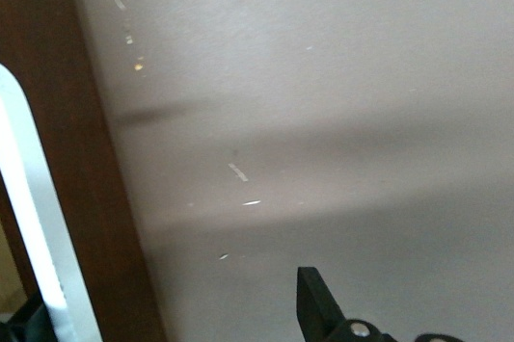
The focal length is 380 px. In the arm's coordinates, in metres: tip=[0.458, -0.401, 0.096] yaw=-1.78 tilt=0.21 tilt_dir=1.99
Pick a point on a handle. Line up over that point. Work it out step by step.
Handle: pixel (6, 160)
Going straight down, the gripper lands at: (222, 191)
Error right in the picture ~ -0.046 m
Error up in the picture ~ 0.064 m
Picture right, in the arm's axes = (cos(yaw), sin(yaw)) = (cos(-1.78), sin(-1.78)) = (-0.208, -0.978)
Picture up, in the arm's axes = (-sin(yaw), cos(yaw)) = (0.978, -0.208)
Move = error right * picture right + error up * picture up = -0.046 * (-0.208, -0.978) + 0.064 * (0.978, -0.208) = (0.072, 0.032) m
Goal = tip + move = (0.458, -0.401) + (0.072, 0.032) = (0.530, -0.369) m
Distance to move = sqrt(0.072**2 + 0.032**2) = 0.079 m
Already lined up (within 0.02 m)? 0.079 >= 0.02, so no
